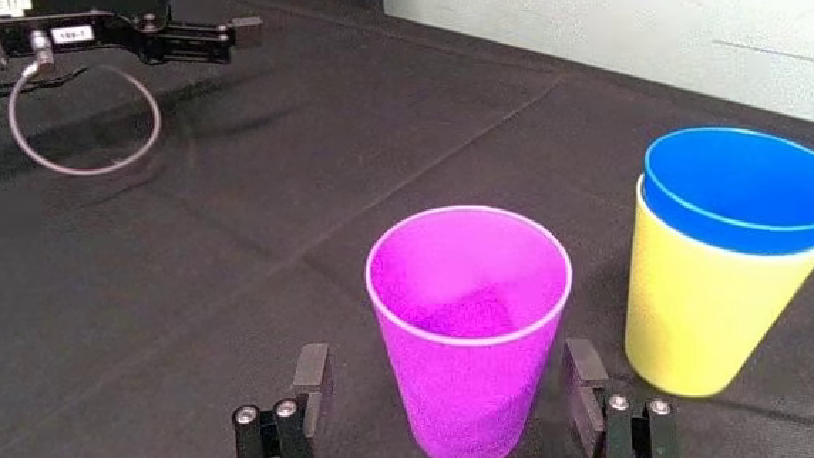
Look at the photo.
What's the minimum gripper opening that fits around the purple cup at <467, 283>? 55 millimetres.
